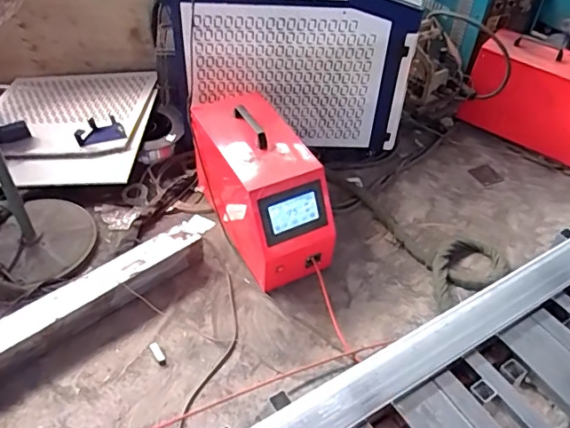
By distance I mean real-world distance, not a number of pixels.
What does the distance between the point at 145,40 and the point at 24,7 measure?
19.39 inches

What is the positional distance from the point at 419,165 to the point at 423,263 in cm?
50.3

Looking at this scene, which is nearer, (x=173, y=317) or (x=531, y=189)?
(x=173, y=317)

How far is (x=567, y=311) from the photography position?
0.635 metres

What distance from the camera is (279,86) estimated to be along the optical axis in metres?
1.906

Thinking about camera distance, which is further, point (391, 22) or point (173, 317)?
point (391, 22)

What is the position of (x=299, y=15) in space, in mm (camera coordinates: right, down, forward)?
(49, -660, 1716)

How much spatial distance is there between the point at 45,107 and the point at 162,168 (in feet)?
2.175

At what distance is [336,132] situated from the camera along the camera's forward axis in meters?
2.042

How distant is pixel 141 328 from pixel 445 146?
4.830 feet

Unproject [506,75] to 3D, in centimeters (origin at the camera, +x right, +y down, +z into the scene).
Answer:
(91.3, -56.9, 212.6)

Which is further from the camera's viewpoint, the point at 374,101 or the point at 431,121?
the point at 431,121

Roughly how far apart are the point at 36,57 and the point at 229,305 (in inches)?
58.76

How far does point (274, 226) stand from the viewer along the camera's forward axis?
1.537 meters

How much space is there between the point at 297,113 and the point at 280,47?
27.6cm

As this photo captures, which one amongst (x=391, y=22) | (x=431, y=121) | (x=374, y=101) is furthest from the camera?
(x=431, y=121)

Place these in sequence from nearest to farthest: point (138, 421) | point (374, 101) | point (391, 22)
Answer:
point (138, 421) < point (391, 22) < point (374, 101)

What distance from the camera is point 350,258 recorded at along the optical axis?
1796 mm

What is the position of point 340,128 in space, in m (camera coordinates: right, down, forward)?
(0.219, -0.337, 2.031)

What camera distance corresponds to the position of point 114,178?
1.910 metres

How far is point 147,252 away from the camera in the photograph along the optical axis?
1599 millimetres

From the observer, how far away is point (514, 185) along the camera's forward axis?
209.9cm

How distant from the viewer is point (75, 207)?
5.949 feet
